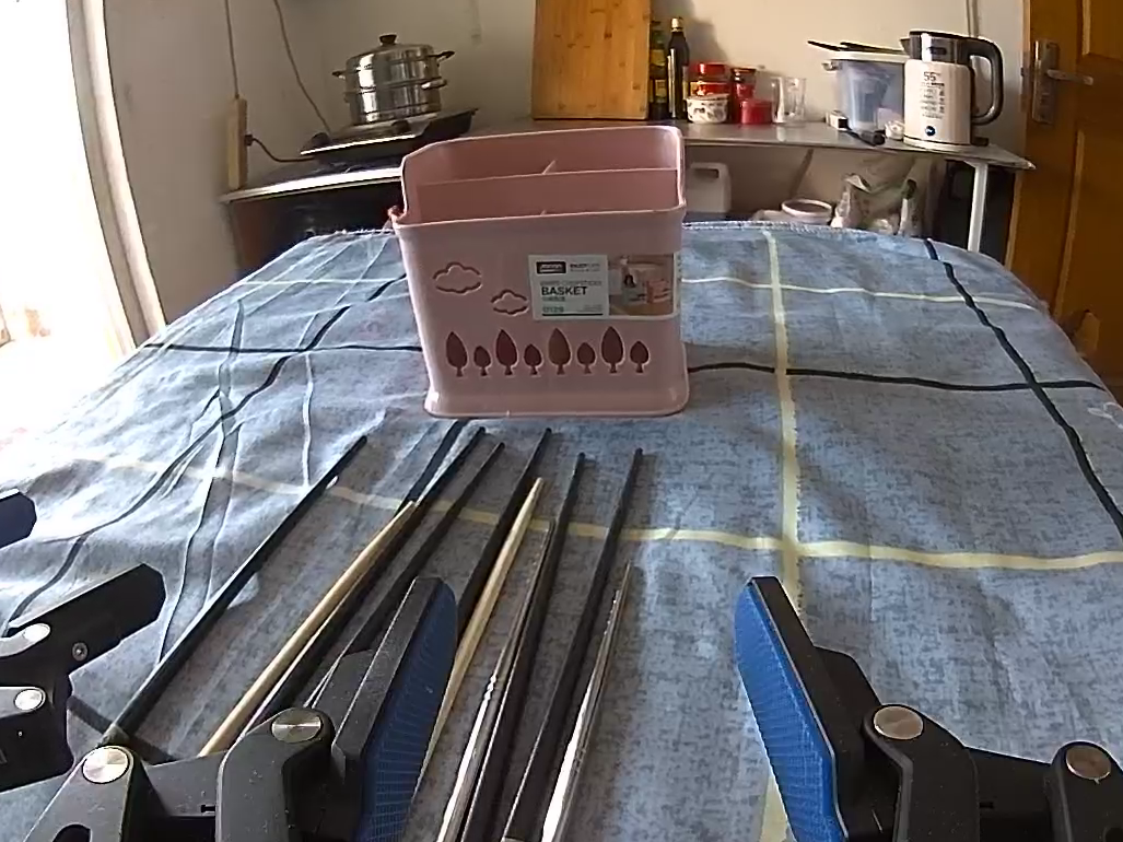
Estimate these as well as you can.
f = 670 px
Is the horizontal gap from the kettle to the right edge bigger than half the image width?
No.
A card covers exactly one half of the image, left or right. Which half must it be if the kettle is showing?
Left.
